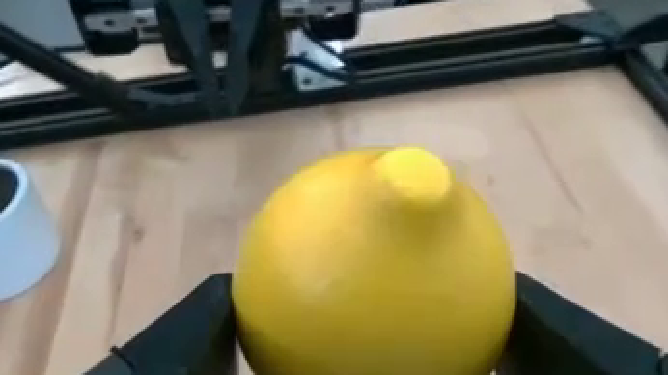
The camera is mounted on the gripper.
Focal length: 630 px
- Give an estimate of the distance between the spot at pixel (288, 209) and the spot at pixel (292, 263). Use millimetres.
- 8mm
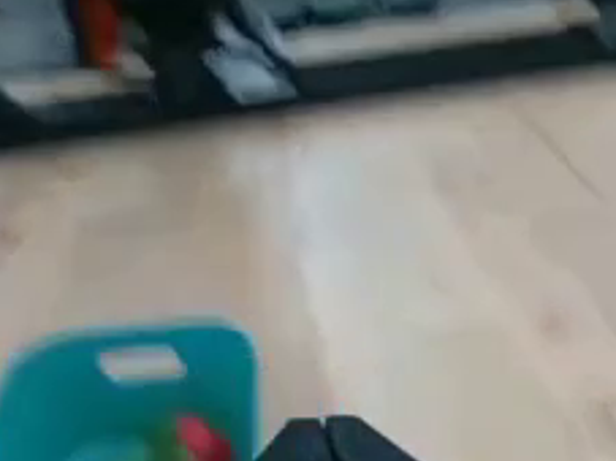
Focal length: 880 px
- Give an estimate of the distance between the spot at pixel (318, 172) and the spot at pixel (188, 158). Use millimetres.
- 104mm
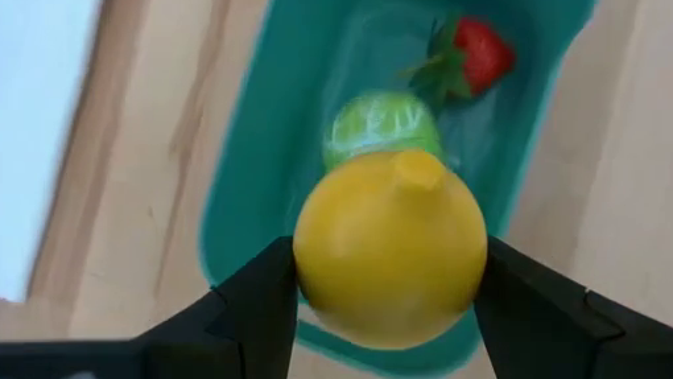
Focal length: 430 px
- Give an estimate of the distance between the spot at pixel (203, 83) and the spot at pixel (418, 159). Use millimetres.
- 169mm
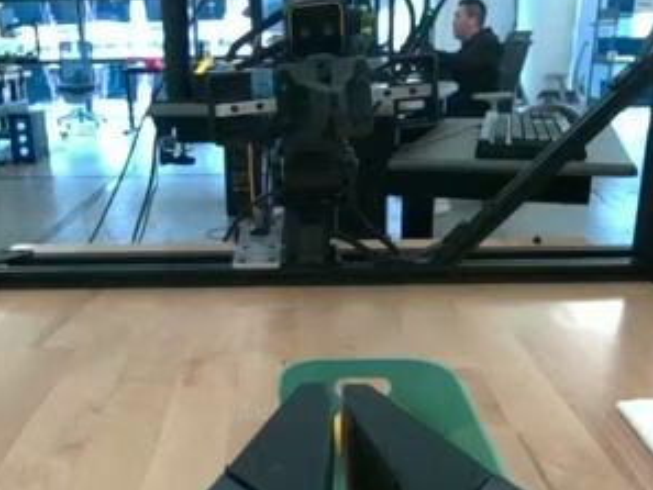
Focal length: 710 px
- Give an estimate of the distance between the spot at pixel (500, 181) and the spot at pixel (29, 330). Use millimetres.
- 702mm
